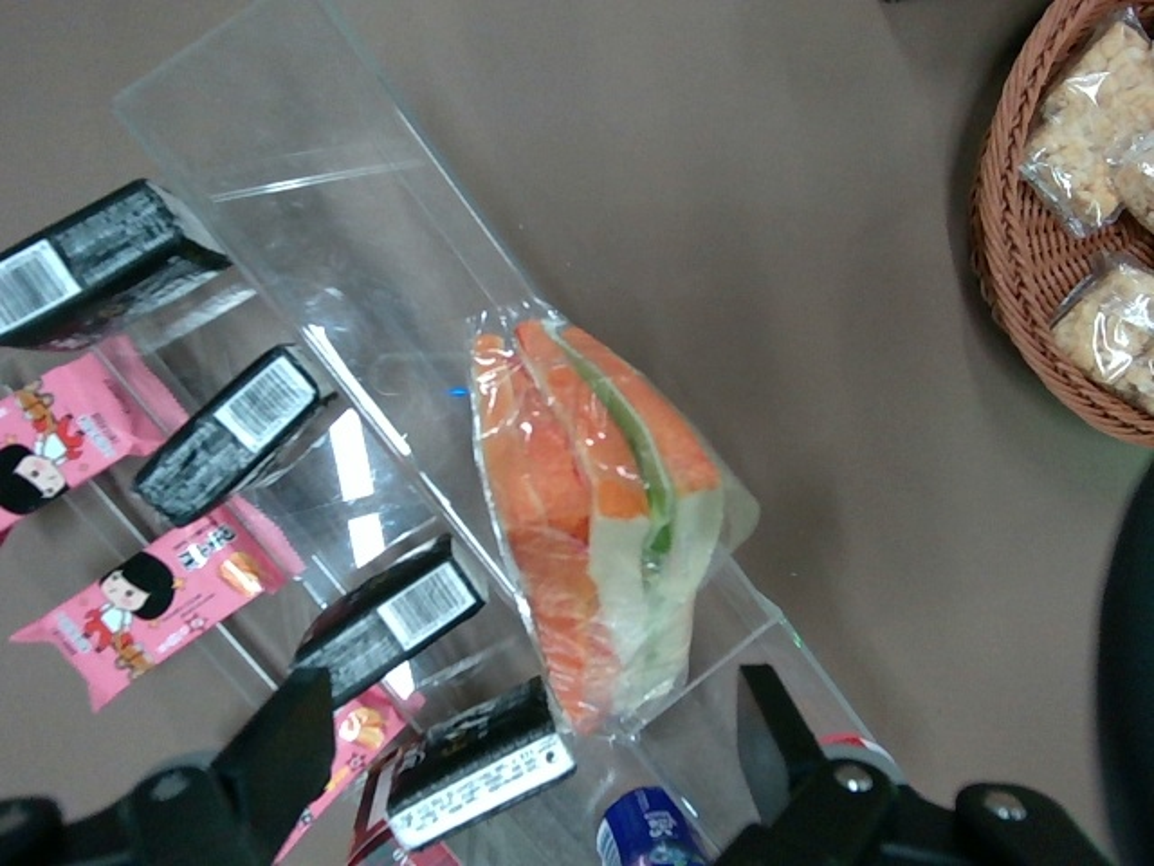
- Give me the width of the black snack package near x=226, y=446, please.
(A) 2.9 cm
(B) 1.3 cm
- (A) 2.9 cm
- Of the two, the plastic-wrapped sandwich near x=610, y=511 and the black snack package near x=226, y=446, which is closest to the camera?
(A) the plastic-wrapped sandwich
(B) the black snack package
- (A) the plastic-wrapped sandwich
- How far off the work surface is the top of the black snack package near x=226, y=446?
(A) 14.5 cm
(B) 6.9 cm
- (A) 14.5 cm
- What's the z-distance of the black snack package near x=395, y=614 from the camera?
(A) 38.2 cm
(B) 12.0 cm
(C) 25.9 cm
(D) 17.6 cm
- (C) 25.9 cm
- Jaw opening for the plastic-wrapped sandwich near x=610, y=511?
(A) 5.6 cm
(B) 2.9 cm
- (A) 5.6 cm
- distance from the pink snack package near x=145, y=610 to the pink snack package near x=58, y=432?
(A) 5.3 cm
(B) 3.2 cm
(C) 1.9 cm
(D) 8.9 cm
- (D) 8.9 cm
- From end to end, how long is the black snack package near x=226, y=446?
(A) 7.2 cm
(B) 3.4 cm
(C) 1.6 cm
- (A) 7.2 cm
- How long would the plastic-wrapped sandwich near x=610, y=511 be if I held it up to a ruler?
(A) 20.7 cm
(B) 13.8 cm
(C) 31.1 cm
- (B) 13.8 cm
